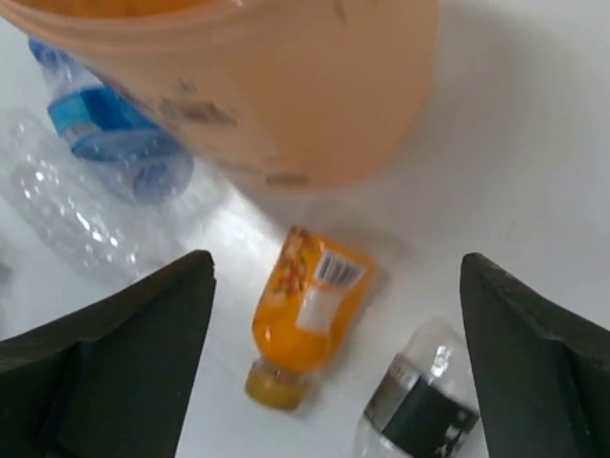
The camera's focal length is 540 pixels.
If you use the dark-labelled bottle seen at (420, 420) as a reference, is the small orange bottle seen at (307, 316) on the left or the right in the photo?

Left.

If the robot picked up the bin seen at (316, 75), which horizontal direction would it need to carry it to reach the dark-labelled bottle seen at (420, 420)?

Right.

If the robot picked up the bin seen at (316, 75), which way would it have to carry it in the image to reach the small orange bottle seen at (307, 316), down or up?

Down.

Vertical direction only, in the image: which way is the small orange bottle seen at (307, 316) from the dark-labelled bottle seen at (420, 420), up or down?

Up.

